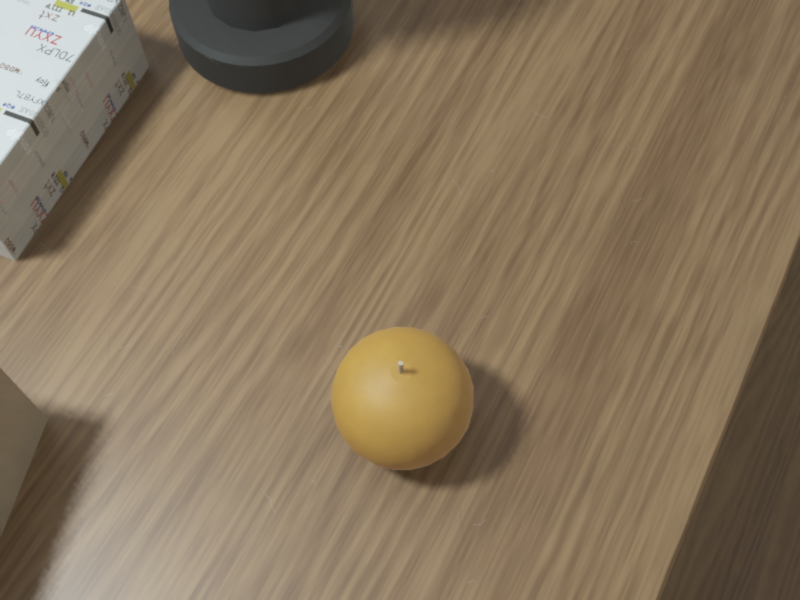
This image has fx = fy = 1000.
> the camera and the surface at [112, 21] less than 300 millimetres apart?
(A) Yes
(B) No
B
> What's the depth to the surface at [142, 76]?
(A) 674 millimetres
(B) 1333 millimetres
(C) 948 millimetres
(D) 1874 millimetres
A
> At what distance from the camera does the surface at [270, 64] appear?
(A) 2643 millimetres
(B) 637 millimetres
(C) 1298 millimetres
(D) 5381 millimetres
B
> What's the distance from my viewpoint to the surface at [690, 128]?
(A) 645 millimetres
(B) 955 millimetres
A
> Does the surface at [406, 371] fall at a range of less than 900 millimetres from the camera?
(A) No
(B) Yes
B
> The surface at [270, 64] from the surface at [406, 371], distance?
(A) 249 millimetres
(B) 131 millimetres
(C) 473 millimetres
A
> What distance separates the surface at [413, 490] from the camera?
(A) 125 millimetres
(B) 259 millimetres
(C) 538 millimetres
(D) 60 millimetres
C
